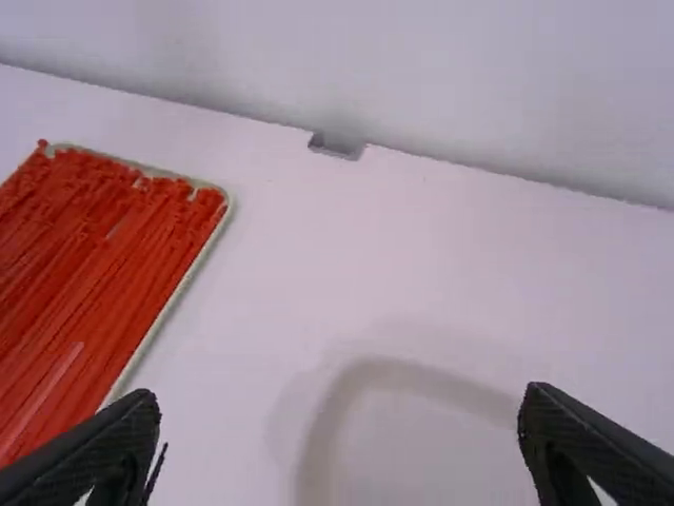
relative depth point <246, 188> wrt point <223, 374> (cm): 11
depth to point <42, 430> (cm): 32
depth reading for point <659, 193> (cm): 43
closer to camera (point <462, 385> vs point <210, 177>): point <462, 385>
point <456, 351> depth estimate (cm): 35
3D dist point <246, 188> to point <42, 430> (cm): 28
